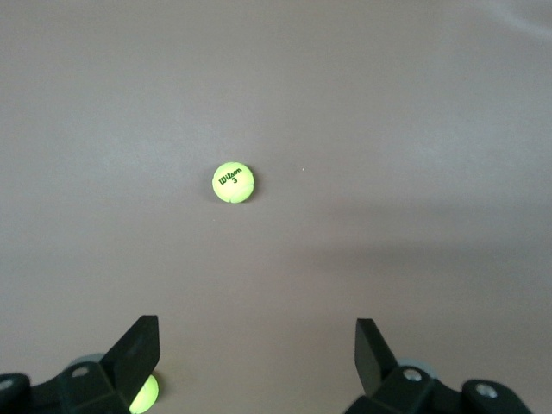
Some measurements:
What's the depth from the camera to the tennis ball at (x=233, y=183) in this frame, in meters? around 0.533 meters
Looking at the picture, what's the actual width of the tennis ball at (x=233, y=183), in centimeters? around 7.0 centimeters
